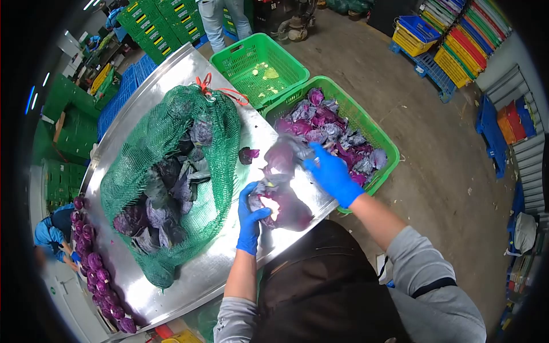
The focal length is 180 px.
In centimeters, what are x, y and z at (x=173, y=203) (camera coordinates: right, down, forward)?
(-39.4, 10.4, 49.8)

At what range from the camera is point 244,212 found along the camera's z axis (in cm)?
41.8

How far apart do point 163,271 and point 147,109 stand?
757mm

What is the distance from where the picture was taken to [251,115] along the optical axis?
0.592 metres

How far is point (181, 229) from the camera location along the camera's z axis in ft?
1.531

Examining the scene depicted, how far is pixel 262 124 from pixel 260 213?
322mm

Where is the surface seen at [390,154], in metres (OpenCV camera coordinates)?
(0.539, -0.102, 0.831)

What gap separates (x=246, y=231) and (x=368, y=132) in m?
0.804

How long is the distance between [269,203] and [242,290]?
220 mm

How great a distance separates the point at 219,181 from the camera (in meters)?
0.451

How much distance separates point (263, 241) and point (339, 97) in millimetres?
805

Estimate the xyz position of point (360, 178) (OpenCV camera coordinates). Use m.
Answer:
(0.358, 0.027, 0.837)

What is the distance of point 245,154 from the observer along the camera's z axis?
559 mm

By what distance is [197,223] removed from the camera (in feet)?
1.640

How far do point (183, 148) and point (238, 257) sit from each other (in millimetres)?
415

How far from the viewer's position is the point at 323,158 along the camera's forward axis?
41.4cm

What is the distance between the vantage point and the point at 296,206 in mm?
441

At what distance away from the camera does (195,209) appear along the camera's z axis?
1.742 ft
